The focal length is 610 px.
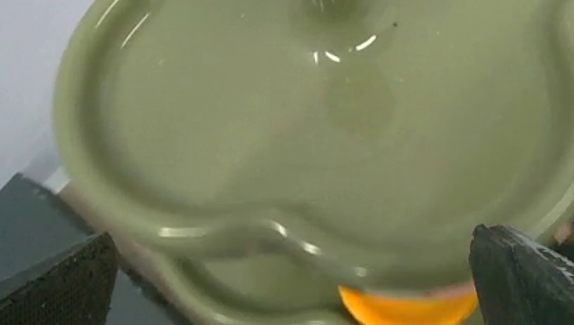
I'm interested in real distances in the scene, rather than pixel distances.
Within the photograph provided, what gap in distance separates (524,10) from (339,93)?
0.223ft

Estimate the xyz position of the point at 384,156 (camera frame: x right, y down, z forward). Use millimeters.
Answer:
(31, -2, 190)

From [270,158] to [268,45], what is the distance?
0.042 m

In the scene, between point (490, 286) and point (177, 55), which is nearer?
point (490, 286)

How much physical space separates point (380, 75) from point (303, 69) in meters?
0.027

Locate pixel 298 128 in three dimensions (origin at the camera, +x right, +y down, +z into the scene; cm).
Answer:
(0.4, -1.1, 20.0)

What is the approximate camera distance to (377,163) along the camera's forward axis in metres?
0.190

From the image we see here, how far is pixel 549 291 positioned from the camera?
10.0cm

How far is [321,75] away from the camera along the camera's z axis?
204mm

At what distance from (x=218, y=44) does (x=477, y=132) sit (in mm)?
95

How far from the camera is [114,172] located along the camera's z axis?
200 millimetres

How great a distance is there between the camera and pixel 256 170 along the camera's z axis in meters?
0.198

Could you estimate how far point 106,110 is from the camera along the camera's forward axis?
0.212 meters

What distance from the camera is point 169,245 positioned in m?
0.186

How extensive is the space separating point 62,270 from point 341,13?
4.85 inches

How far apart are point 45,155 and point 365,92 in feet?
1.221

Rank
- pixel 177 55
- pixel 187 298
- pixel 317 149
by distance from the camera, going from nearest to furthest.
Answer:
pixel 317 149 < pixel 177 55 < pixel 187 298

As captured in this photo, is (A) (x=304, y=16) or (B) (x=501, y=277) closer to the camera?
(B) (x=501, y=277)

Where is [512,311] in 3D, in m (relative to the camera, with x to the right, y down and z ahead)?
(0.045, 0.030, 0.119)

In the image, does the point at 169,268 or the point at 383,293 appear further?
the point at 169,268

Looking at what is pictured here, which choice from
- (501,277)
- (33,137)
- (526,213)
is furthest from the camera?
(33,137)

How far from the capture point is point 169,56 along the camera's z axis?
0.217 meters

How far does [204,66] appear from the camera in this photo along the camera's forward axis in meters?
0.214
